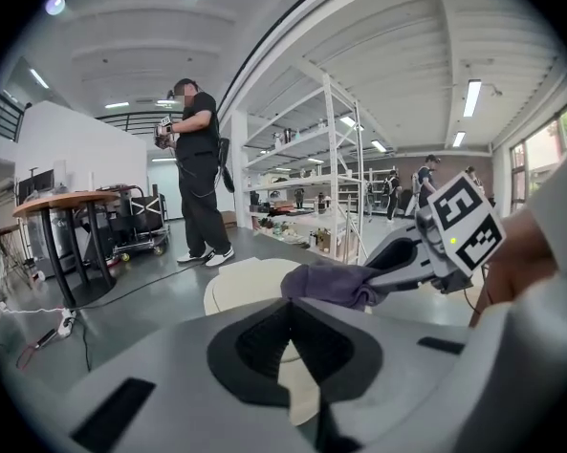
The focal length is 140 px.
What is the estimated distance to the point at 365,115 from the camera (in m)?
2.55

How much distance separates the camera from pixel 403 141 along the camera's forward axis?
3820 mm

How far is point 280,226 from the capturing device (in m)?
2.61

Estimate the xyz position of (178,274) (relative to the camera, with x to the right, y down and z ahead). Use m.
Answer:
(-0.893, 0.409, 1.038)

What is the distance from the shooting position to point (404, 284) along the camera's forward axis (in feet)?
0.47

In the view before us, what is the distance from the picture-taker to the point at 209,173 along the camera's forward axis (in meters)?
1.07

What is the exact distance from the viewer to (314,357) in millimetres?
76

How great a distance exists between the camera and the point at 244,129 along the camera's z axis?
2435 mm

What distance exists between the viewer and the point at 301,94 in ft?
7.19

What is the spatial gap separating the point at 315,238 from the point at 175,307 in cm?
162.9

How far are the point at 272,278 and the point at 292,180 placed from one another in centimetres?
138.2

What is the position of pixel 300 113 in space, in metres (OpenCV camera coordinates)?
(0.195, -1.333, 1.426)

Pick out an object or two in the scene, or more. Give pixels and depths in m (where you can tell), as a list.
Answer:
- cloth [327, 284]
- bin [247, 277]: 0.277 m

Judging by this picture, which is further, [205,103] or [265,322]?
[205,103]

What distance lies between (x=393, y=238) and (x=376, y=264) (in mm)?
49

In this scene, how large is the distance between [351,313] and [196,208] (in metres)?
1.27

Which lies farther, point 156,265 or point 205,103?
point 156,265
